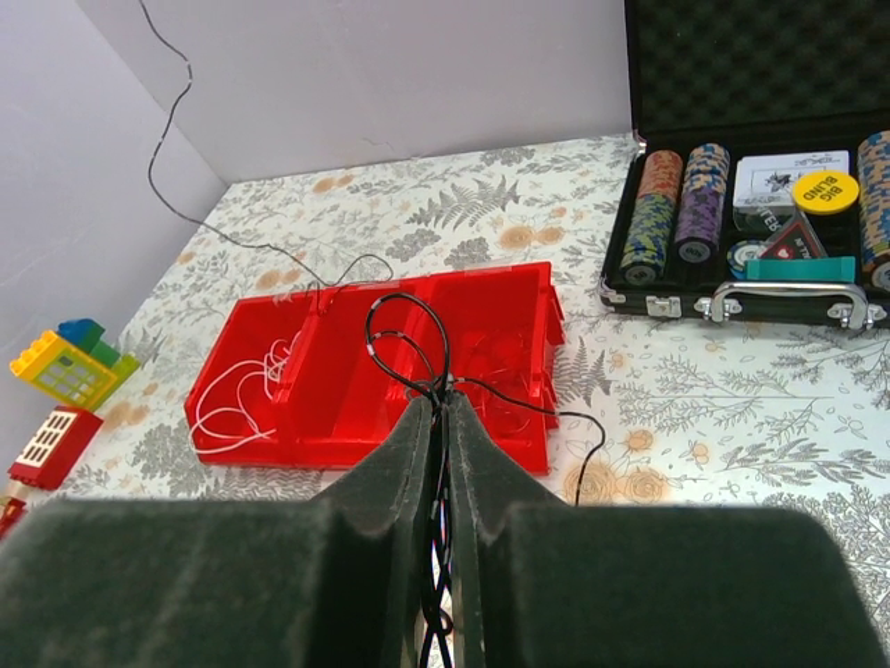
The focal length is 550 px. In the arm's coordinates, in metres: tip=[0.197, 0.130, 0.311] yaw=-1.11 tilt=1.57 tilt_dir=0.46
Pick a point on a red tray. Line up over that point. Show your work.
Red tray: at (331, 407)
Spot straight below the gripper: (604, 636)
Error right in the image ≈ -0.231 m
Error up in the image ≈ 0.221 m
Image right, in the arm's axes = (cos(yaw), sin(yaw)) = (cos(-1.11), sin(-1.11)) = (0.445, -0.896)
Image up, in the arm's axes = (-sin(yaw), cos(yaw)) = (0.896, 0.445)
Move = error right * image right + error up * image up = -0.231 * (0.445, -0.896) + 0.221 * (0.896, 0.445) = (0.095, 0.305) m
Goal = tip + move = (0.197, 0.130) + (0.095, 0.305) = (0.292, 0.435) m
Length of the move = sqrt(0.095^2 + 0.305^2) = 0.319 m
Lined up already (within 0.02 m)? 0.319 >= 0.02, so no
